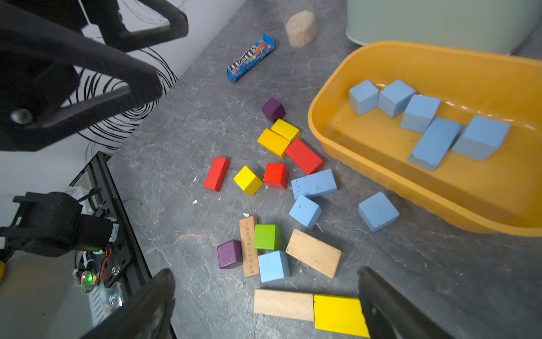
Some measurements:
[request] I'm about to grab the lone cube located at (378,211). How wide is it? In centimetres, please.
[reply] Around 3.4 centimeters
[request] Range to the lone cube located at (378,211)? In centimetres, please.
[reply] Around 21.4 centimeters
